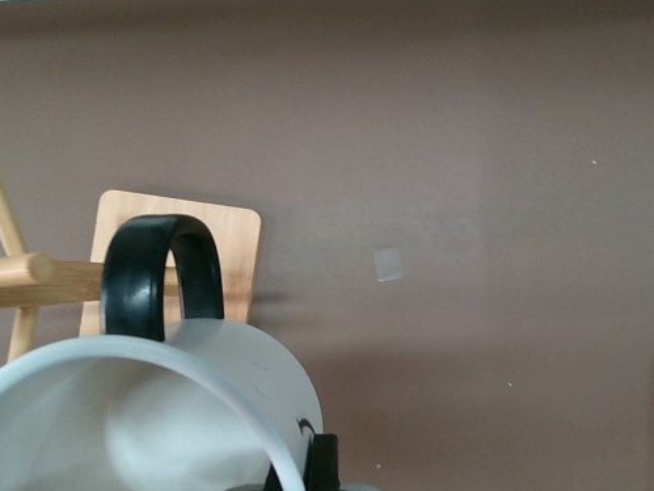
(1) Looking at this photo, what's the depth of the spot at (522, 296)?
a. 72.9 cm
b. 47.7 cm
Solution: b
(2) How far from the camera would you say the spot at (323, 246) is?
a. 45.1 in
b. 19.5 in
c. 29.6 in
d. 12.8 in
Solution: b
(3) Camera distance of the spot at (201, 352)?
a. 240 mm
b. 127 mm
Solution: b
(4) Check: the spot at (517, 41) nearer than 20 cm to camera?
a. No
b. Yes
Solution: a
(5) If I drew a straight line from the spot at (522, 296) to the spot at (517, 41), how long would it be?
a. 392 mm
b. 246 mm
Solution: b
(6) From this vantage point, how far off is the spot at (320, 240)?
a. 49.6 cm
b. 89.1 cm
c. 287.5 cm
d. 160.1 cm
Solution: a
